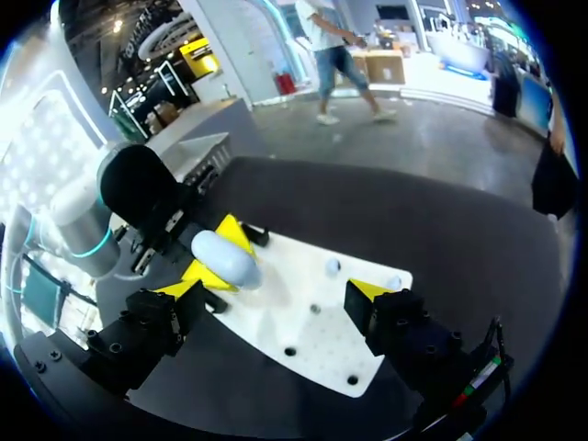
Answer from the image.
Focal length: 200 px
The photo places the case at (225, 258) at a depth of 11.9 centimeters.
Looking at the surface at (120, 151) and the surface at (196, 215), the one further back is the surface at (196, 215).
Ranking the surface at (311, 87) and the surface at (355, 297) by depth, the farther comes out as the surface at (311, 87).
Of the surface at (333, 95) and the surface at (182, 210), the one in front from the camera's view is the surface at (182, 210).
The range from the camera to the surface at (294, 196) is 34.9 centimeters.
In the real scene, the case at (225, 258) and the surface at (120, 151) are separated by 12.9 centimeters, point to point.
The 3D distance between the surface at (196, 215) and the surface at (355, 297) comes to 16.2 centimeters.
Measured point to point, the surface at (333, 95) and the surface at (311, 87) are 53.0 centimeters apart.
